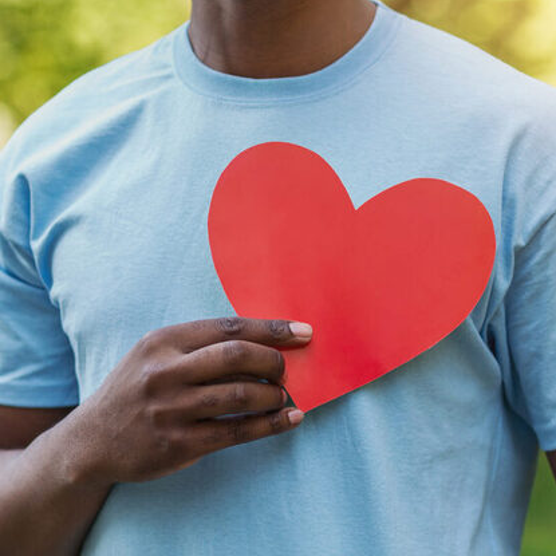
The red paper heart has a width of 18.5 centimeters.
